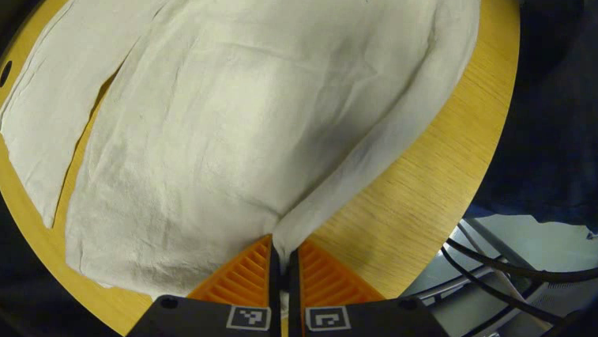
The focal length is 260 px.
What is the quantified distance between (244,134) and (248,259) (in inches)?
3.08

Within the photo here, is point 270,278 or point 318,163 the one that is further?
point 318,163

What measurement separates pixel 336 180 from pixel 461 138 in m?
0.093

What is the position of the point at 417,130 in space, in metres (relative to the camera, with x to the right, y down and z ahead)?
(0.071, -0.023, 0.137)

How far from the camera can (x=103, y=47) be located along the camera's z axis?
146mm

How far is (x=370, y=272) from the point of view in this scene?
0.155 metres

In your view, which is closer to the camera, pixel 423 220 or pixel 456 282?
pixel 423 220

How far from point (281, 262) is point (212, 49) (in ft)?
0.498

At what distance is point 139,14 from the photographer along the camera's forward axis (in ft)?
0.466

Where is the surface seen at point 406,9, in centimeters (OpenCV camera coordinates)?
(7.4, -11.7, 12.6)

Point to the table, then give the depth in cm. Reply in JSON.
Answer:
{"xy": [415, 210], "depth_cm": 14.9}

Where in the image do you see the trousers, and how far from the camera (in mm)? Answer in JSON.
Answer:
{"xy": [257, 83], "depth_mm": 137}

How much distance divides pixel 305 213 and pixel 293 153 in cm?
3.8

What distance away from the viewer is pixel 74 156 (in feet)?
0.532

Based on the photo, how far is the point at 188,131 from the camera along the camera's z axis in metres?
0.144

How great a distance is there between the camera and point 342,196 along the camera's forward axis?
140 mm

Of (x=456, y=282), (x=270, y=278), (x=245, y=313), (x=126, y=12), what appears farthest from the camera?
(x=456, y=282)

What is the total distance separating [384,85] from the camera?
134 millimetres

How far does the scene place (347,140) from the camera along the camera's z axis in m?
0.142
